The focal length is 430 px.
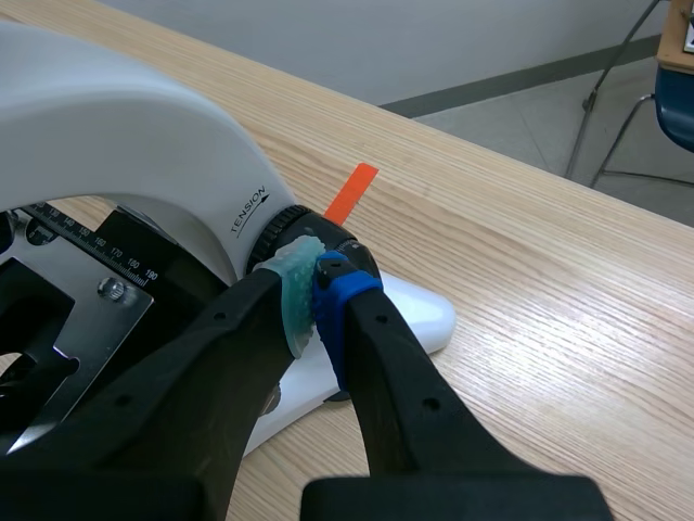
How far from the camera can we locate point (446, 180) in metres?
0.39

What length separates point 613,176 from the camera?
134.7 centimetres

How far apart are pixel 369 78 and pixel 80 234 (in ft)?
3.87

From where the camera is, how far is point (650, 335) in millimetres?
313

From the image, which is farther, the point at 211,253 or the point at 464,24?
the point at 464,24

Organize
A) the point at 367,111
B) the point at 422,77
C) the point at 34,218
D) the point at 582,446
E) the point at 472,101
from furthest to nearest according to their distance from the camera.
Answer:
the point at 472,101 > the point at 422,77 > the point at 367,111 > the point at 582,446 > the point at 34,218

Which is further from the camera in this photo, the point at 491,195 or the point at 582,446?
the point at 491,195

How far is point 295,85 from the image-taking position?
459mm

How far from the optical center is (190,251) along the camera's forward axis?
0.18 metres

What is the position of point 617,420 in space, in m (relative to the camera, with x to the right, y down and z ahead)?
(0.184, 0.114, 0.293)

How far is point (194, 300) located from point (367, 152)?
277mm

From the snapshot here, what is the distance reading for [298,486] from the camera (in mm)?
299

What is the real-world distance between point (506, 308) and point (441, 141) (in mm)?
172

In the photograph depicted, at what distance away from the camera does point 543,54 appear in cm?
135.8

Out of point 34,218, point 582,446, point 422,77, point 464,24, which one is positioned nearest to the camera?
point 34,218

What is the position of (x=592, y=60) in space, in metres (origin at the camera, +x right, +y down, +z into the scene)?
(0.825, -0.685, 1.449)

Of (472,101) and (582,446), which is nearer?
(582,446)

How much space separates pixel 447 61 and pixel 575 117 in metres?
0.53

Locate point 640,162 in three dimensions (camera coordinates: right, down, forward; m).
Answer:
(0.927, -0.311, 1.357)

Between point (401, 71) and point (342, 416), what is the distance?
3.792 ft

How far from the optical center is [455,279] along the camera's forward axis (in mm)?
349

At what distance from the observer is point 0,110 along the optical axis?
95 millimetres

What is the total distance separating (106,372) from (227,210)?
0.246 feet
